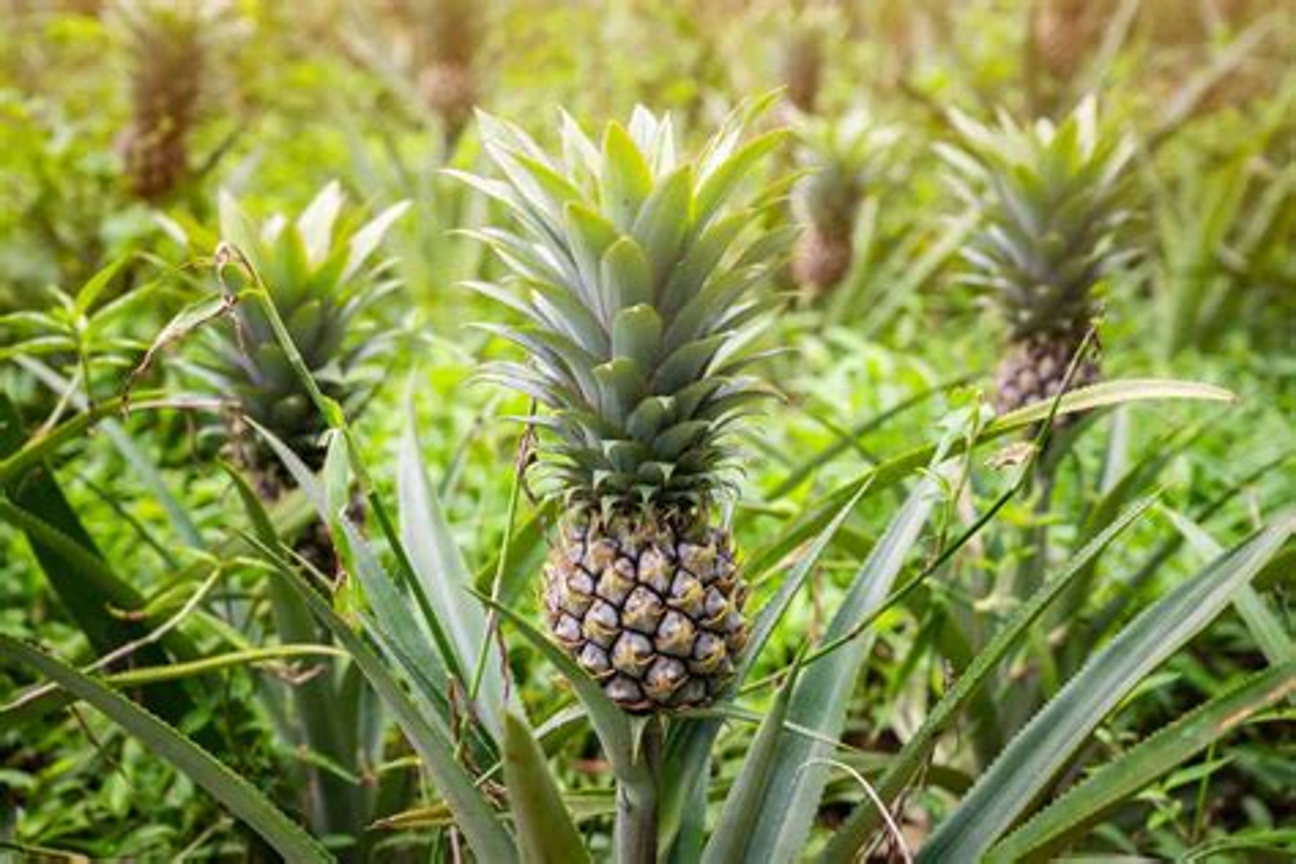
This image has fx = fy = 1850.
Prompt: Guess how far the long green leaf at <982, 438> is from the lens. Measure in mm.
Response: I'd estimate 974 mm.

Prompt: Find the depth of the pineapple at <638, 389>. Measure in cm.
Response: The camera is 93.7 cm from the pineapple at <638, 389>.

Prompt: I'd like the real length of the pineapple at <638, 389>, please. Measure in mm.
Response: Around 302 mm, longest side.

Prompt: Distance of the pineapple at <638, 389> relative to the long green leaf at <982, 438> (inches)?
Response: Straight line: 7.4 in.

